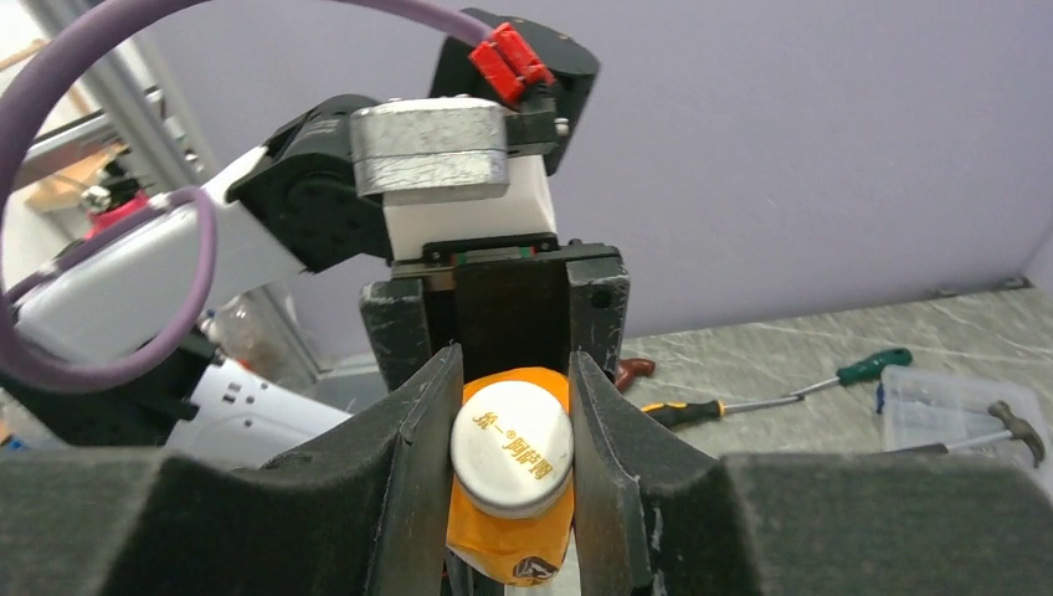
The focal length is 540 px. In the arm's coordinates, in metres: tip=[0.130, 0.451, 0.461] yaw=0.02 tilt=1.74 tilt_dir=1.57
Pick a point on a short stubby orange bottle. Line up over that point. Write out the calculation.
Short stubby orange bottle: at (509, 437)
Where the gripper would land: below the picture
Error right in the picture ≈ -0.001 m
Error up in the picture ≈ -0.026 m (as if seen from straight overhead; perspective puts the point's pixel above the landing spot)
Picture right, in the arm's axes = (cos(yaw), sin(yaw)) = (cos(0.02), sin(0.02)) = (1.000, 0.020)
Picture up, in the arm's axes = (-sin(yaw), cos(yaw)) = (-0.020, 1.000)
Move = error right * picture right + error up * picture up = -0.001 * (1.000, 0.020) + (-0.026) * (-0.020, 1.000) = (0.000, -0.026) m
Target = tip + move = (0.130, 0.451) + (0.000, -0.026) = (0.130, 0.425) m
Length of the move = sqrt(0.000^2 + (-0.026)^2) = 0.026 m
Lined up before moving (within 0.02 m)? 0.026 >= 0.02, so no
